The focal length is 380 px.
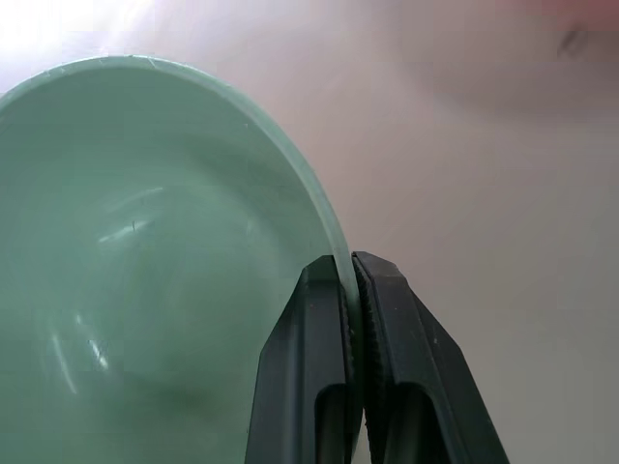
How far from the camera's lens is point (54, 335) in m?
0.14

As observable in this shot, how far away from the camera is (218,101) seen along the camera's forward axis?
0.09m

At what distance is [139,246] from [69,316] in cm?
4.0

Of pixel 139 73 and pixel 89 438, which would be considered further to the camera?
pixel 89 438

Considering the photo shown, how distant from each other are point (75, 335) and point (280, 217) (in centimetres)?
9.0

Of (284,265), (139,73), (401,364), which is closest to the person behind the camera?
(401,364)

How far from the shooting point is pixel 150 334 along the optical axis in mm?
130

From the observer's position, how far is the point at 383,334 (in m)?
0.07

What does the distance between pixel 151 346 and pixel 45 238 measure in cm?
5.2

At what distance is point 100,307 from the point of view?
5.31 inches

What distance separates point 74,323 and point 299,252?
9.0 centimetres

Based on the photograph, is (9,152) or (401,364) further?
(9,152)

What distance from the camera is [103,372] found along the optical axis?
0.444 feet

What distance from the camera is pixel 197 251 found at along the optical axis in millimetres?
124

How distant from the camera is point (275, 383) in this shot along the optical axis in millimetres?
61

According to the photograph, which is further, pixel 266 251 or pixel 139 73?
pixel 266 251

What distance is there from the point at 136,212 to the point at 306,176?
0.208 ft

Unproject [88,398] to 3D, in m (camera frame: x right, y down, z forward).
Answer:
(-0.079, 0.059, 0.134)

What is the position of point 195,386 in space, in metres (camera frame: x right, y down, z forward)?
(-0.038, 0.052, 0.128)

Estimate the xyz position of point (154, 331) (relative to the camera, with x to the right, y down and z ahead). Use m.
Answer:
(-0.053, 0.033, 0.130)

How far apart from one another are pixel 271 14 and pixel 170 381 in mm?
177

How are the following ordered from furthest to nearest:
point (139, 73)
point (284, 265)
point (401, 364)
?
point (284, 265) → point (139, 73) → point (401, 364)

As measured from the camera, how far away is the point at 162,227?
0.13m
